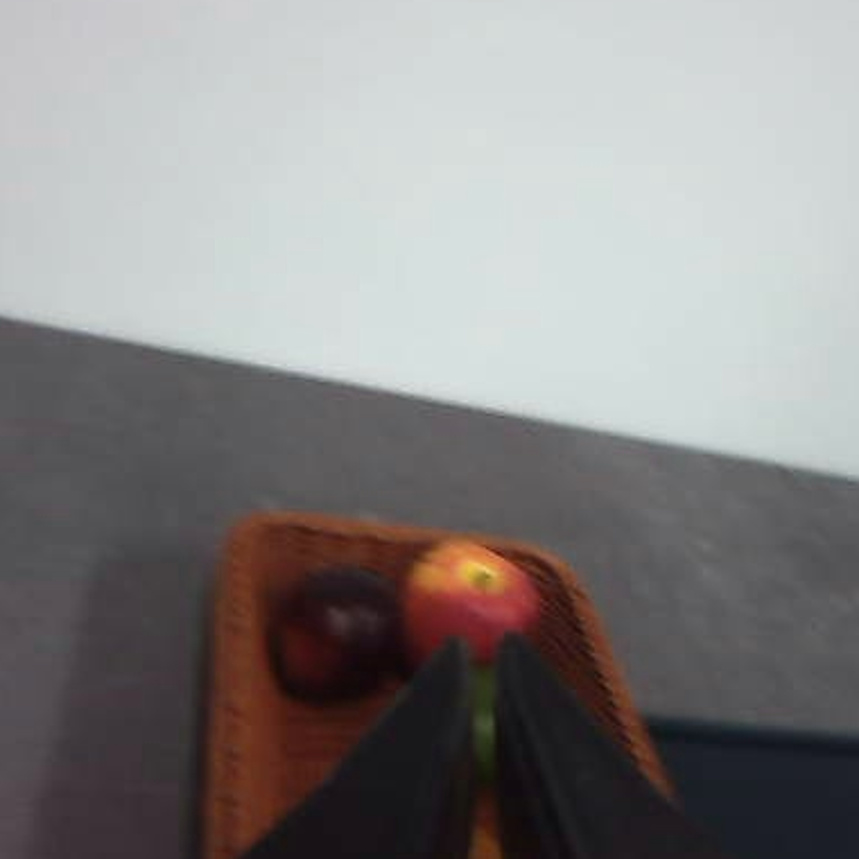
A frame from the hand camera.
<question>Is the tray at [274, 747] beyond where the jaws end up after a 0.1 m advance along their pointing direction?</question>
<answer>Yes.</answer>
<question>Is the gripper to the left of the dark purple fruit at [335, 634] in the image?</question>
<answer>No.</answer>
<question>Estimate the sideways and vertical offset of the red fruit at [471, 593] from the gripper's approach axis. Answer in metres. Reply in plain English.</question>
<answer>The alignment correction needed for the red fruit at [471, 593] in the gripper frame is 0.008 m left and 0.184 m down.</answer>
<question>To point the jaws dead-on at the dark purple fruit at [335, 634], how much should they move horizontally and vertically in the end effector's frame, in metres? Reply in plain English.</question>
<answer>The in-plane displacement from the gripper axis to the dark purple fruit at [335, 634] amounts to 0.070 m left and 0.189 m down.</answer>
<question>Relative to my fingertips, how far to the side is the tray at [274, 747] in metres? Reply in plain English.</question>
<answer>The lateral move that lines the hand up with the tray at [274, 747] is 0.096 m left.</answer>
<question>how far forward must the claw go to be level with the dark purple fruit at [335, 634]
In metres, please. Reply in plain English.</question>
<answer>The dark purple fruit at [335, 634] lies ahead of the gripper tips, along the gripper axis, by 0.307 m.</answer>
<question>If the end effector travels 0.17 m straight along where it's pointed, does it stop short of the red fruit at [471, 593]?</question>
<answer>Yes.</answer>
